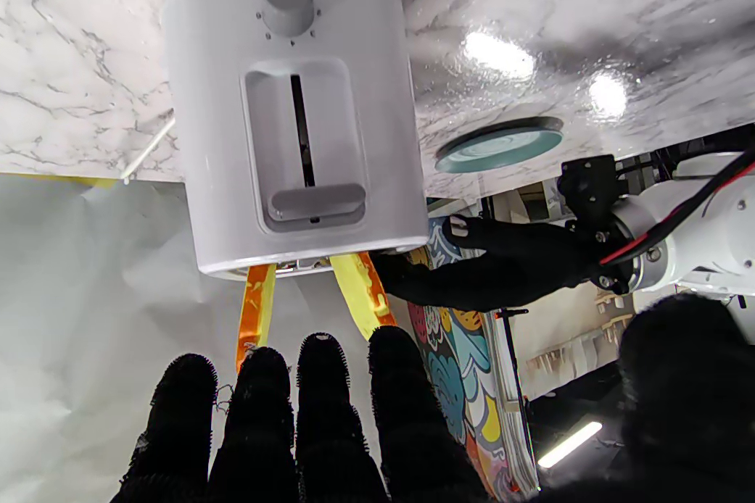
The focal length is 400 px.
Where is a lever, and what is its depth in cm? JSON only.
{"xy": [315, 201], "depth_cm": 18.4}
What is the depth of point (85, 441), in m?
0.699
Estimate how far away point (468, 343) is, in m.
1.320
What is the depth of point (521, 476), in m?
1.267
